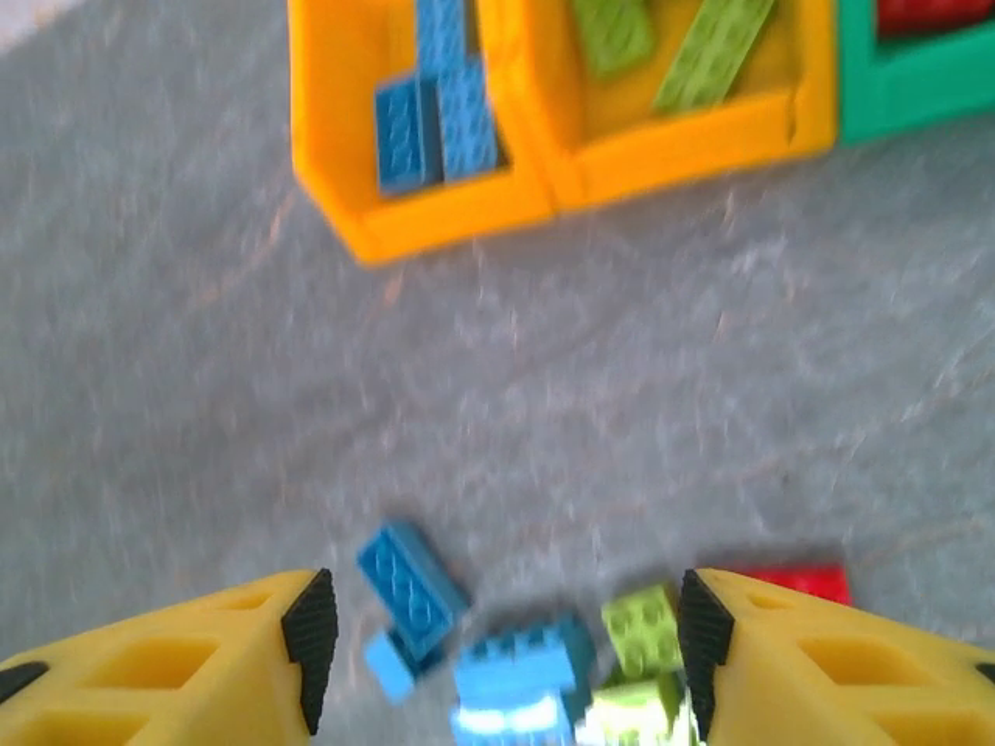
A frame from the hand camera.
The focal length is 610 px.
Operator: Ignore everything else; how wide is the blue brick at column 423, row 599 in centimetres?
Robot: 4
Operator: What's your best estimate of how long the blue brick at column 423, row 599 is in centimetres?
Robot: 7
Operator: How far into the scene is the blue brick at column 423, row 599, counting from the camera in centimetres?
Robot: 32
